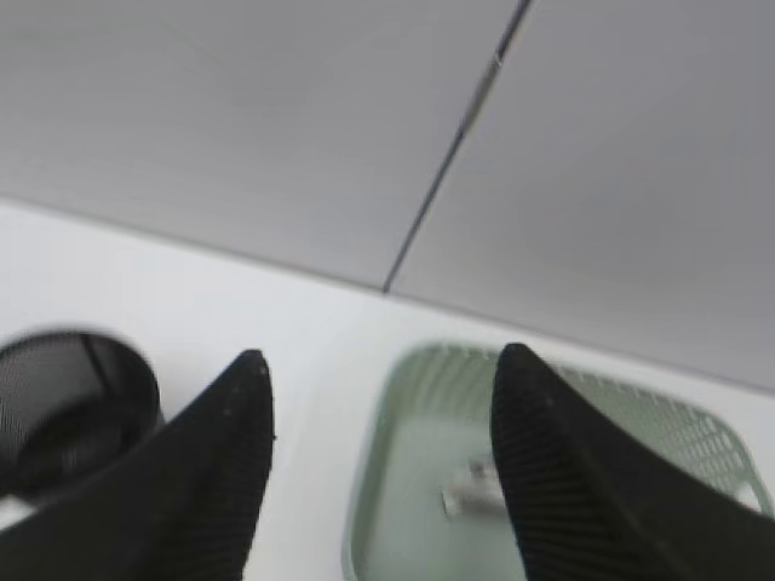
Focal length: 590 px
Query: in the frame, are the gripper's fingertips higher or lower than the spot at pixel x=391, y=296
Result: lower
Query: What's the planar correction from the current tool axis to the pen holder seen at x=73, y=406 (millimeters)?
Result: left: 156, then down: 117
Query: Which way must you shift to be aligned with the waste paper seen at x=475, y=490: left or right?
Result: right
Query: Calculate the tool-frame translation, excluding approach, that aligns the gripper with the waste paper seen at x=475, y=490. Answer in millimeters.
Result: right: 54, then down: 181
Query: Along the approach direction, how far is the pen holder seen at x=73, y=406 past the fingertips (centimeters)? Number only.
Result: 15.3
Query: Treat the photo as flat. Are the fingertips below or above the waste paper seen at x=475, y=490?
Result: above
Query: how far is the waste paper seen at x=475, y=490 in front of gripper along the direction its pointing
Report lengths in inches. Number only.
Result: 6.0
